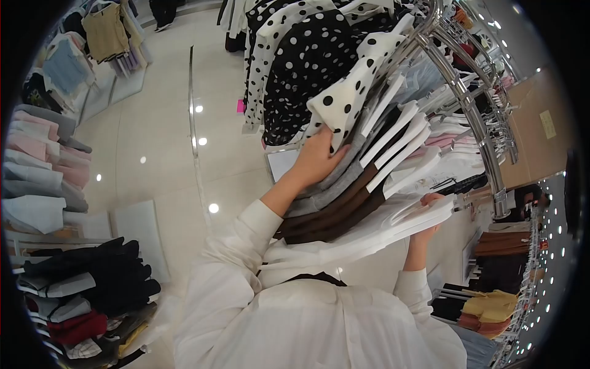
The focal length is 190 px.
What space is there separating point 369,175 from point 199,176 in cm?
131.7

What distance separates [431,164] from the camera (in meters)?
0.229

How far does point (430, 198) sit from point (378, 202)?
0.458ft

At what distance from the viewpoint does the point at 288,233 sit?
388 millimetres

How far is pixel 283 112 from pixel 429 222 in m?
0.458

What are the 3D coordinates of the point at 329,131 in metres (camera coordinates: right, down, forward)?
(0.058, -0.095, 0.285)

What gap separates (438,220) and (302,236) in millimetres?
244

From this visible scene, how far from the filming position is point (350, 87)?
8.76 inches

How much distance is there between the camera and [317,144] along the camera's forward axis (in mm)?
293

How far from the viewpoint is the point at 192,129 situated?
134.9 centimetres

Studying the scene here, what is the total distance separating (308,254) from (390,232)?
0.371 feet

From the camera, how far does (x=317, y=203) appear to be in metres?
0.301

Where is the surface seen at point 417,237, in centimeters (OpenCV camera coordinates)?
(24.2, 8.8, 29.9)

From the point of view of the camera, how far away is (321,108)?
0.799 feet

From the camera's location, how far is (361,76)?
0.217m

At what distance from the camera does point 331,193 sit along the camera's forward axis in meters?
0.281

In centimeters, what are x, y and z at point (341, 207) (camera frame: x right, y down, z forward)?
(7.6, 2.5, 28.6)
